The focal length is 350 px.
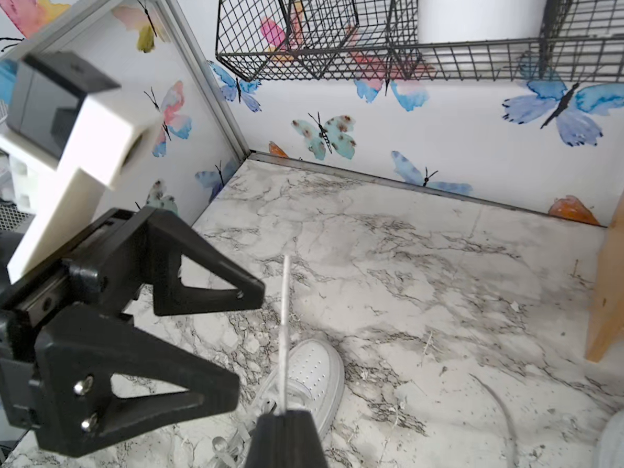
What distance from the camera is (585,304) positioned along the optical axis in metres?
0.454

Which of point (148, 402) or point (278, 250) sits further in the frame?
point (278, 250)

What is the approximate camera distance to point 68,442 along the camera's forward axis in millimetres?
128

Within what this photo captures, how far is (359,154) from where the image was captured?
0.682 metres

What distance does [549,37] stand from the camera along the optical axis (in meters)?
0.266

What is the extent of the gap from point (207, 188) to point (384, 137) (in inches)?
17.28

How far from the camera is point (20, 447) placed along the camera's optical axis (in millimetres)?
532

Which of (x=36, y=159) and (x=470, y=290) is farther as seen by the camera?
(x=470, y=290)

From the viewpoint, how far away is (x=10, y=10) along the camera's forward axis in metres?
0.470

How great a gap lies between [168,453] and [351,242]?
40.0 centimetres

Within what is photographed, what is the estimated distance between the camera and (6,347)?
115mm

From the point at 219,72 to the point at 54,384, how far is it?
0.721 meters

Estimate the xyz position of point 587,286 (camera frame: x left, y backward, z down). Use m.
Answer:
(-0.329, -0.464, 0.060)

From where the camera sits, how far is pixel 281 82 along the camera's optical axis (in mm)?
663

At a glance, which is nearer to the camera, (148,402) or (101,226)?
(148,402)

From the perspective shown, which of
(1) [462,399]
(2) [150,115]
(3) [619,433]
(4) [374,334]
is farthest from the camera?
(4) [374,334]

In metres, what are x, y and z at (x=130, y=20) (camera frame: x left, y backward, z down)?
(0.331, -0.607, -0.361)

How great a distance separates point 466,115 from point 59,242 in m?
0.521

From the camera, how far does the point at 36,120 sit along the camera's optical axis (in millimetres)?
121

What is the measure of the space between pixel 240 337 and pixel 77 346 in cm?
44.7

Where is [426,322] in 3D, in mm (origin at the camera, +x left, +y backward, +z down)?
(-149, -486, 109)

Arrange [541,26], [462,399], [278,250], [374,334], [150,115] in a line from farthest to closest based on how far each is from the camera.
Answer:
[278,250] > [374,334] > [462,399] > [541,26] > [150,115]

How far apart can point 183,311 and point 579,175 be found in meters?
0.522
